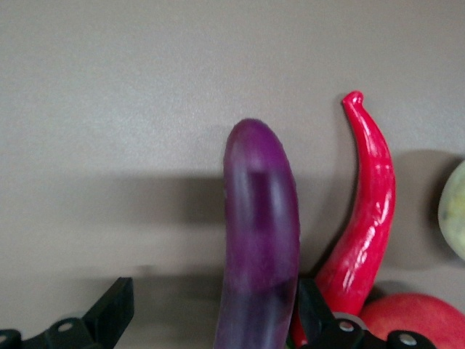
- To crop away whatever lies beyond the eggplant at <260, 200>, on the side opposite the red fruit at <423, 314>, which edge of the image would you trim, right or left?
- left
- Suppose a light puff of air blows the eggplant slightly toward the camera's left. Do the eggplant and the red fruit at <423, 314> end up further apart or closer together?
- further apart
